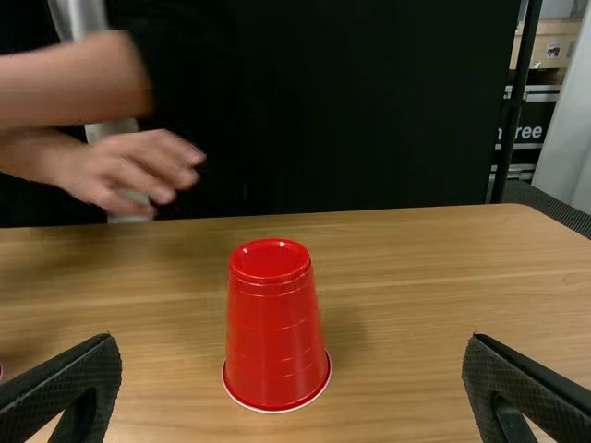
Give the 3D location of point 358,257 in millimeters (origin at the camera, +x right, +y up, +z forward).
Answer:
(95, -47, 495)

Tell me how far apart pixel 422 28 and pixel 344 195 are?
0.364 metres

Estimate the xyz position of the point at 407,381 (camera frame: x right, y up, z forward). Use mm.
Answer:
(100, -135, 302)

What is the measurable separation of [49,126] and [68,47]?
0.088 metres

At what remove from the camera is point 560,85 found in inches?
78.93

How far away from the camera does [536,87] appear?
2.007 meters

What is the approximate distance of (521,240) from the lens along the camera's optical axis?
52.1cm

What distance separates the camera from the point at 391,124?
75.8 cm

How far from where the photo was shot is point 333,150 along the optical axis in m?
0.759

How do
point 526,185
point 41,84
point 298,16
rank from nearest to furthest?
1. point 41,84
2. point 298,16
3. point 526,185

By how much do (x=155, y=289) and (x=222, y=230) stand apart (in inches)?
6.84

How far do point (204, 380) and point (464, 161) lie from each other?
737mm

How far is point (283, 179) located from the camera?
2.429 feet

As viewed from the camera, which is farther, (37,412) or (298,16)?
(298,16)

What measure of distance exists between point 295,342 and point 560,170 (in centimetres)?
229.3

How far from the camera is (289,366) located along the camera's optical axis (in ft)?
0.905

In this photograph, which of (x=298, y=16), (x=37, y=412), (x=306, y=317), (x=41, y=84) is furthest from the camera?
(x=298, y=16)

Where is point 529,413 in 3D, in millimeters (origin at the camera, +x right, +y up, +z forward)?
(46, -37, 69)

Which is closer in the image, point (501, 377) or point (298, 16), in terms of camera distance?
point (501, 377)

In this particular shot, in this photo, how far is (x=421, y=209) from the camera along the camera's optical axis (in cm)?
63.4

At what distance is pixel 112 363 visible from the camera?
3.64 inches

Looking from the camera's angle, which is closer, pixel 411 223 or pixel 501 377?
pixel 501 377

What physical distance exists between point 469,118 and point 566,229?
1.053 feet
